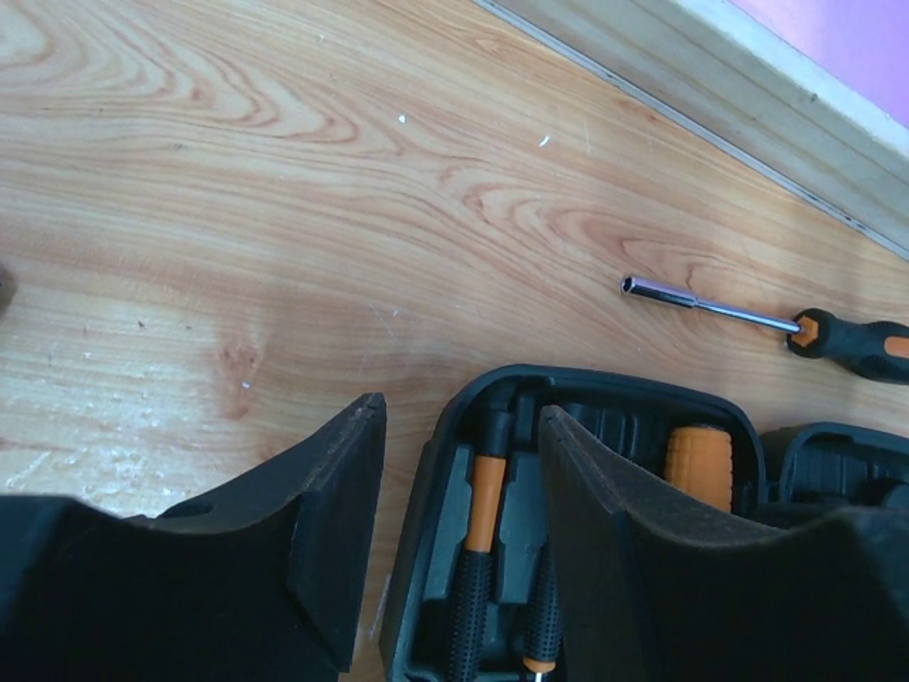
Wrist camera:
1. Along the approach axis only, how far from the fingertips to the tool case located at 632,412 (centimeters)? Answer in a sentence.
It's 4.3 cm.
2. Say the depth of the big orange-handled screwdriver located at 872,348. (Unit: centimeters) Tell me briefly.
27.0 cm from the camera.
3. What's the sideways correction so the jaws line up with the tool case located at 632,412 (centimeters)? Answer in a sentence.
It's 6.8 cm right.
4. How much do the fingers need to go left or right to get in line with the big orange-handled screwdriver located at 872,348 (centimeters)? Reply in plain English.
20.1 cm right to line up with the big orange-handled screwdriver located at 872,348.
